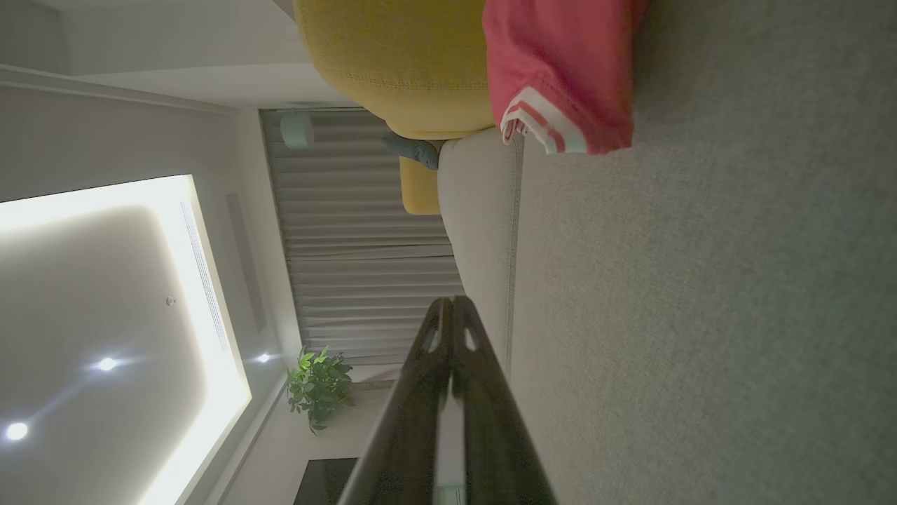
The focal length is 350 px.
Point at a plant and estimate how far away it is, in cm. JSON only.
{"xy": [319, 379], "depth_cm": 353.8}
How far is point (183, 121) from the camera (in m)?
2.699
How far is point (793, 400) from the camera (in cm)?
10.8
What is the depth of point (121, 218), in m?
2.206
